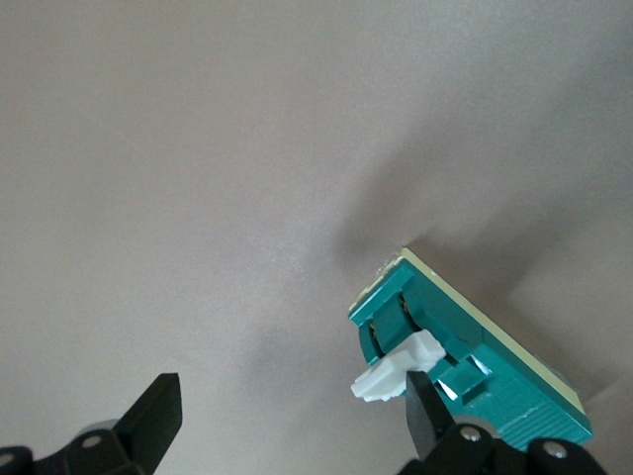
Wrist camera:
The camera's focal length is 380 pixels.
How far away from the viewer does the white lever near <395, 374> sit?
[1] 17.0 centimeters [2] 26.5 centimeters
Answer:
1
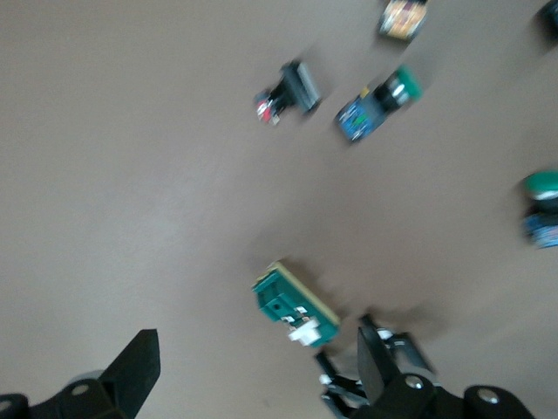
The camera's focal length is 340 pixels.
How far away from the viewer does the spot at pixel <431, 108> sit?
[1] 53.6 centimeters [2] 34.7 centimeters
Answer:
2
